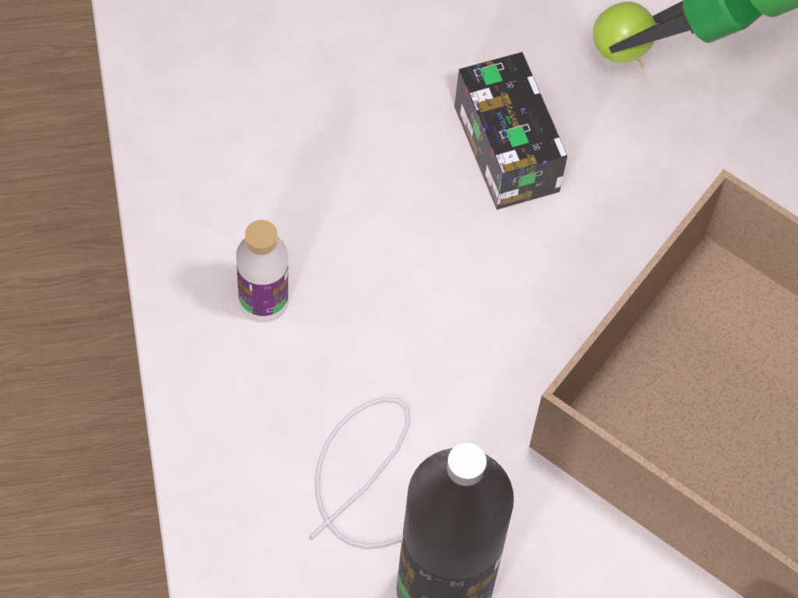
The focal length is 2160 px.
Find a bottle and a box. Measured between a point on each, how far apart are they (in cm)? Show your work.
Bottle: at (262, 272), depth ≈ 200.5 cm
Box: at (510, 130), depth ≈ 211.7 cm
Offset in the image plane ≈ 27.5 cm
Depth offset = 211.7 - 200.5 = 11.2 cm
Straight-line distance = sqrt(offset in the image plane^2 + depth offset^2) = sqrt(27.5^2 + 11.2^2) = 29.7 cm
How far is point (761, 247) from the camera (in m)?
2.102
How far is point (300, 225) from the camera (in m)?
2.144
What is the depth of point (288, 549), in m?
1.992
